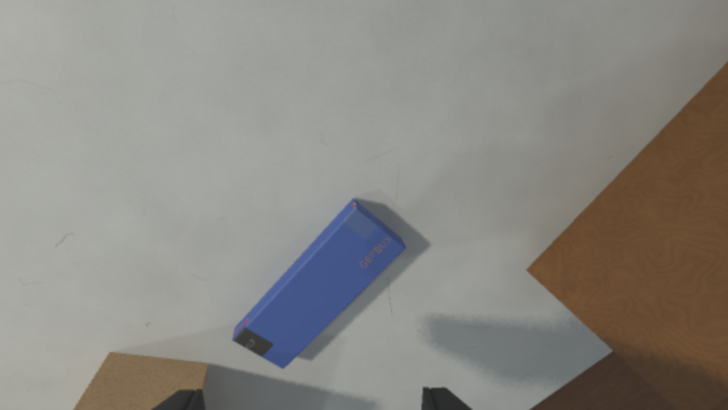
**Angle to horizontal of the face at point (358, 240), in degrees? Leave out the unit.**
0

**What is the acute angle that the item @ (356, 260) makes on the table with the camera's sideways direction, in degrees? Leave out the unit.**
47

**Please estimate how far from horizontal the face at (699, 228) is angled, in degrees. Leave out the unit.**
90

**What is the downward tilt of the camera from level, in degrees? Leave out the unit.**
67

